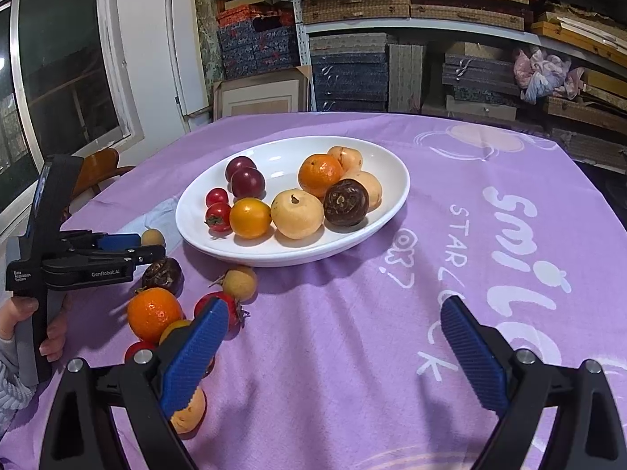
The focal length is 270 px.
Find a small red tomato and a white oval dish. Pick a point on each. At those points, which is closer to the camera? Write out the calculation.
Small red tomato: pixel (217, 214), depth: about 25.3 cm
White oval dish: pixel (280, 159), depth: about 38.7 cm
Comparison: 25.3 < 38.7
Closer: small red tomato
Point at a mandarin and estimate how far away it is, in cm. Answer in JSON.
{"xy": [153, 308], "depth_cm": 15.7}
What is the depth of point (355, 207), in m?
0.237
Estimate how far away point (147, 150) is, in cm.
120.4
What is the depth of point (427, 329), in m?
0.172
